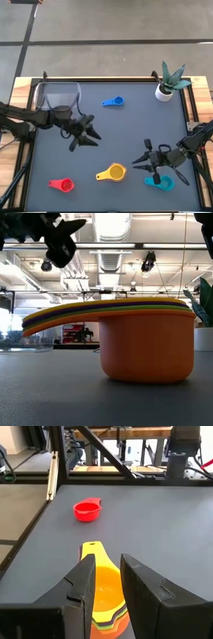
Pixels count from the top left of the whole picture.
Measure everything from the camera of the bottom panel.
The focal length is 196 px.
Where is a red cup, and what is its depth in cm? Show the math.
Location: (87, 510)
Edge pixels: (73, 512), (101, 508)
Apparent size = √((101 − 73)² + (512 − 508)²) = 28 px
Physical size ≈ 6.4 cm
Distance from the camera = focal length × physical size / apparent size = 196 × 6.4 / 28 = 44.8 cm
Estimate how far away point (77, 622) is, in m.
0.05
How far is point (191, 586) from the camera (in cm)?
29.7
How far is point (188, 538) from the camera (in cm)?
38.8
